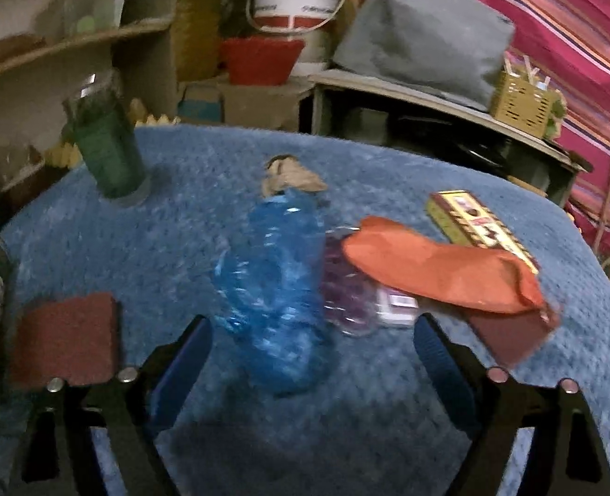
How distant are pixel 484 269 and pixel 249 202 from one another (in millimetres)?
199

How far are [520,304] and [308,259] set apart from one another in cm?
14.0

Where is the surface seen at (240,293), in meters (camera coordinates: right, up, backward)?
(-0.032, -0.023, -0.140)

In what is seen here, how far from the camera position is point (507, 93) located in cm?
49.8

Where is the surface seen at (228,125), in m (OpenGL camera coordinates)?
(-0.184, 0.290, -0.624)

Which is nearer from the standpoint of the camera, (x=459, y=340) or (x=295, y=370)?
(x=295, y=370)

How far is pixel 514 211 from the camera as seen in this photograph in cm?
27.5

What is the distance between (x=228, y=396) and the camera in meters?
0.131

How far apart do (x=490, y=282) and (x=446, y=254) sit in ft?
0.132

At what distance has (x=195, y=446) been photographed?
0.108 metres

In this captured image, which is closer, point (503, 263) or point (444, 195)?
point (503, 263)

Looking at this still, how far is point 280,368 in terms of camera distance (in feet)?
0.397

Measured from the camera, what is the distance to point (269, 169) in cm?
24.5

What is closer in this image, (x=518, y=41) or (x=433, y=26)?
(x=433, y=26)

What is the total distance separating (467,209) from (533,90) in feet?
1.932

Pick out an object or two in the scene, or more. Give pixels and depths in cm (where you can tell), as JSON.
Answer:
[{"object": "yellow box", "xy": [478, 224], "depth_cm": 22.3}, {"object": "blue mat", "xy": [404, 443], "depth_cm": 11.4}, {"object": "small brown paper ball", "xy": [290, 177], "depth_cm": 23.2}, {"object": "crushed blue plastic bottle", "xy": [273, 285], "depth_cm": 14.0}, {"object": "dark red sponge", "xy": [64, 341]}, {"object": "orange wrapper", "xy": [436, 275], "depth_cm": 17.7}]

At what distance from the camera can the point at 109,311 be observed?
0.144m

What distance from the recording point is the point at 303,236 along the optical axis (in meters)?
0.167
